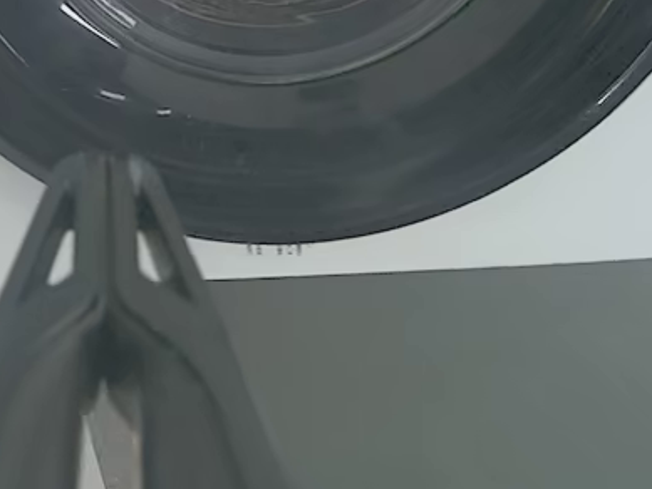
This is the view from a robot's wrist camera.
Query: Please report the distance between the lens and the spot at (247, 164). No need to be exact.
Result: 20 inches
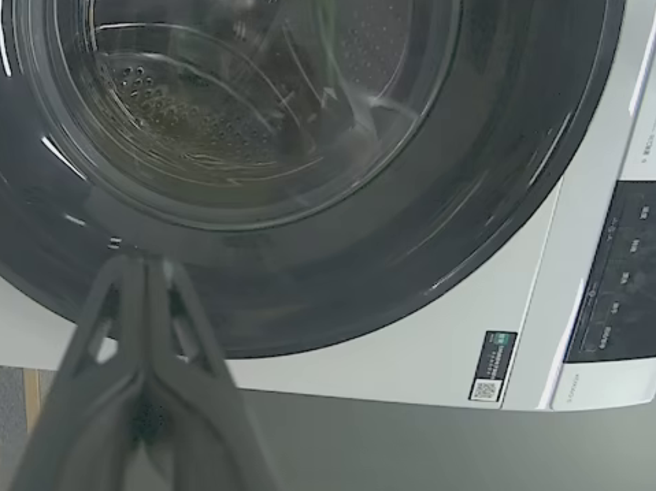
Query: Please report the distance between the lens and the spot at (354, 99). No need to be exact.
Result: 19 inches
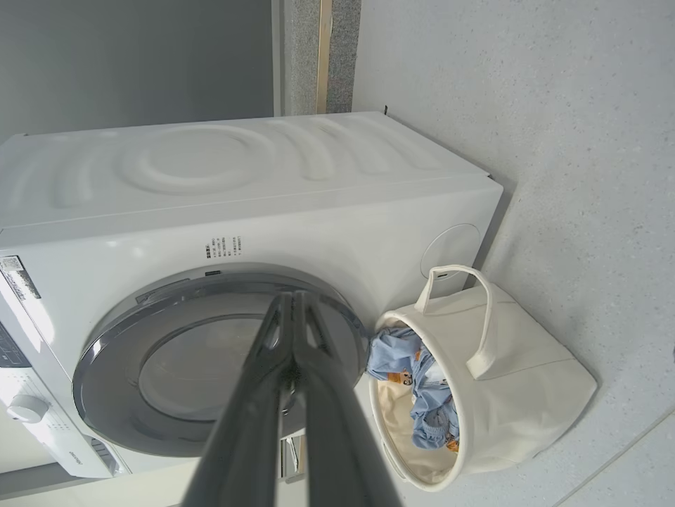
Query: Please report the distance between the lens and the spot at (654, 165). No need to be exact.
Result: 12 inches
